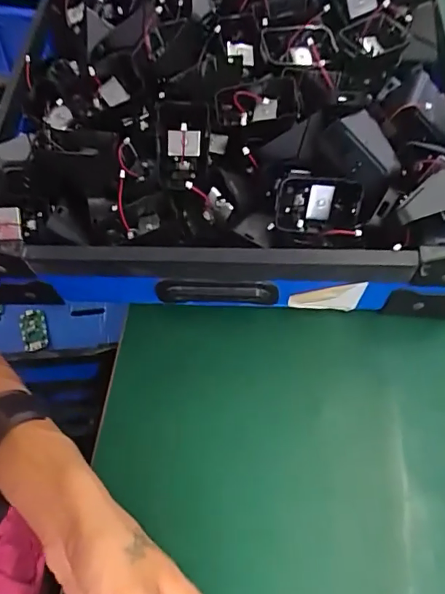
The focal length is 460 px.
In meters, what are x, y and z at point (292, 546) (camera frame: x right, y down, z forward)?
(0.059, 0.211, 0.365)

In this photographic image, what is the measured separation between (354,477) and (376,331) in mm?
131

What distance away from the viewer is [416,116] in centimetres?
40.9

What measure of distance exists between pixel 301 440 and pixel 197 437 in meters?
0.094

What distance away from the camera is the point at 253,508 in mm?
381

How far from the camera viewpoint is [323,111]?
1.291ft

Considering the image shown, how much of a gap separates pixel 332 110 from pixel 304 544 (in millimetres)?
360

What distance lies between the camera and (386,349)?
419 mm

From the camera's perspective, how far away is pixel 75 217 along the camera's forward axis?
0.400 m

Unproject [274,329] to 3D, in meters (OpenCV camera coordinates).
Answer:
(0.047, 0.031, 0.418)

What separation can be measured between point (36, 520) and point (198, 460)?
0.153 metres

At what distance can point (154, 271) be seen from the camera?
14.88 inches

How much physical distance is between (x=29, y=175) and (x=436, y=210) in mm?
331

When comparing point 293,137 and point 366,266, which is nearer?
point 366,266

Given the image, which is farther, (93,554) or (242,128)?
(242,128)

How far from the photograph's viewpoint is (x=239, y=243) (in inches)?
14.53

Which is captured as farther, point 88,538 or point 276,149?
point 276,149

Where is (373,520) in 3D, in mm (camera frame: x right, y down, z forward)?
(123, 182, 355)

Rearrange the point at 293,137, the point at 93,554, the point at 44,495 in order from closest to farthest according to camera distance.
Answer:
the point at 93,554, the point at 44,495, the point at 293,137

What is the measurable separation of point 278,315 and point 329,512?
0.576ft

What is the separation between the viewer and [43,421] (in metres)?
0.325

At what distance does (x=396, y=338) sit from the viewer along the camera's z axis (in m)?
0.419

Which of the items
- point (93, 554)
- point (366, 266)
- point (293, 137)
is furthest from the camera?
point (293, 137)
